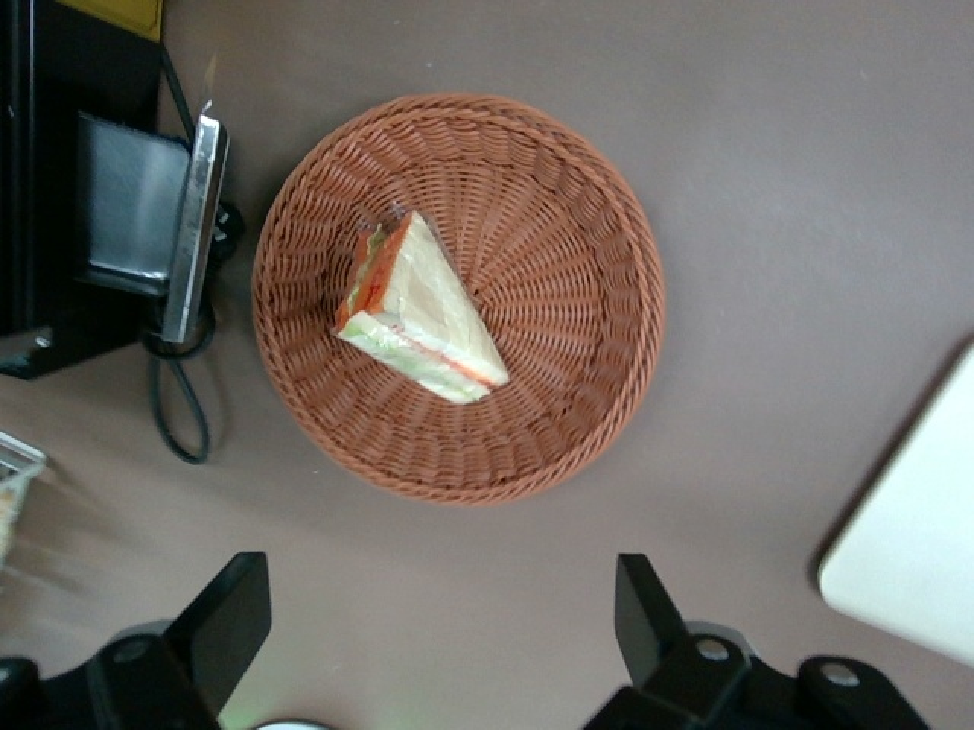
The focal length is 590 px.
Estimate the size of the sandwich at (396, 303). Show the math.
True span ≈ 13.3 cm
Edge pixels: (361, 236), (447, 399)
Apparent span = sqrt((447 - 361)^2 + (399 - 236)^2) = 184 px
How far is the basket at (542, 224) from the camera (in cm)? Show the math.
True span ≈ 28.9 cm
Edge pixels: (253, 299), (662, 299)
Apparent span = 662 - 253 = 409 px
Distance from the camera = focal length * true span / apparent span = 590 * 28.9 / 409 = 41.7 cm
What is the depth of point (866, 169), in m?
0.417
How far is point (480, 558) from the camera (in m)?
0.536
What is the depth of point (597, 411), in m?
0.437
